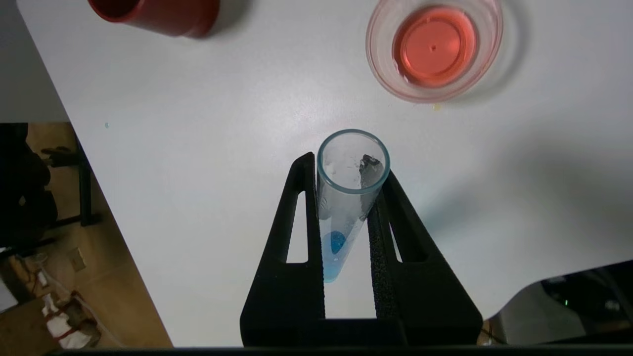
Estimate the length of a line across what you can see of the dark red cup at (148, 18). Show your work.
Physical size ≈ 9.8 cm
Edges: (104, 18), (215, 18)
Apparent size = 215 − 104 = 111 px
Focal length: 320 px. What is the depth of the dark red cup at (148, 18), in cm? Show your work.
Depth = focal length × physical size / apparent size = 320 × 9.8 / 111 = 28.3 cm
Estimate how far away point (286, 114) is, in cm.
31.9
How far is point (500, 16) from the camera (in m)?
0.24
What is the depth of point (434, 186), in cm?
27.5
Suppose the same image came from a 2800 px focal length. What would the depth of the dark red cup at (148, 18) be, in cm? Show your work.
Depth = focal length × physical size / apparent size = 2800 × 9.8 / 111 = 247.2 cm
